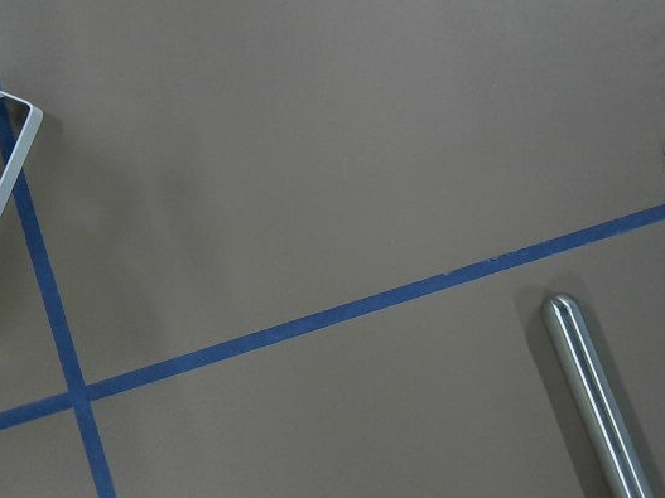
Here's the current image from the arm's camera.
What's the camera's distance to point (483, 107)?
Approx. 37.5cm
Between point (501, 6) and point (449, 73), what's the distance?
Approx. 5.8cm
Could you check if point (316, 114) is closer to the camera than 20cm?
No
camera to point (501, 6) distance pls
Approx. 37.9cm
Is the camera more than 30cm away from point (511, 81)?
Yes
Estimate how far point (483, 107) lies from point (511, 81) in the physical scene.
Approx. 2.6cm
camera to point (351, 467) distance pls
Approx. 36.1cm
